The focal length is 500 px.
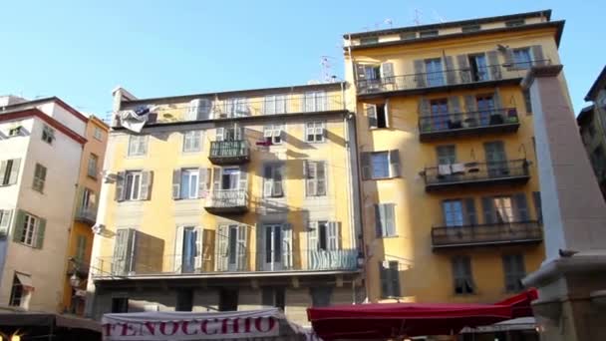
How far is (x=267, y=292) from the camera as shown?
23.4m

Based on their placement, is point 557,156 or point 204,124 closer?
point 557,156

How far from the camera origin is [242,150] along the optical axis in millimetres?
25797

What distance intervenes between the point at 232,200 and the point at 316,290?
6.09 m

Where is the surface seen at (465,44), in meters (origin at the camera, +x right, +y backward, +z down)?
(9.08, -27.66, -7.03)

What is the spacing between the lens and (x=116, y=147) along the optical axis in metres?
27.7

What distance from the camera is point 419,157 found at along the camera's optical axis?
25.5m

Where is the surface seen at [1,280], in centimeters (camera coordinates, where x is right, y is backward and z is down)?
(-1484, -2442, 542)

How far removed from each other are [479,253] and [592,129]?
1114 centimetres

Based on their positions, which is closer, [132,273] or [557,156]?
[557,156]

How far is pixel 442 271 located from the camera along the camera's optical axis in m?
23.0

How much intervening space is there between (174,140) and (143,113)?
110 inches

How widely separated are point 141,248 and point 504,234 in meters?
17.5

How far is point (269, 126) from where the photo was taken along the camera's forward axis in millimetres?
27109

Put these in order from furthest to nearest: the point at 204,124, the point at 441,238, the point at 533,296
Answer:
the point at 204,124, the point at 441,238, the point at 533,296

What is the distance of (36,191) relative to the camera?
90.0 ft

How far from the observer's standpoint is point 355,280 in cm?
2292

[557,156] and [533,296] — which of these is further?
[533,296]

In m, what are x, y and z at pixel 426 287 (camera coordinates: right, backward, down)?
(5.66, -22.83, 5.39)

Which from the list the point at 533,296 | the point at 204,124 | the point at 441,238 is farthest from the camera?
the point at 204,124

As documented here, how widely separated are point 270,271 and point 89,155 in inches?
644

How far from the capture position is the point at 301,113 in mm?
26875

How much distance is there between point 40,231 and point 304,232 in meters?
14.8
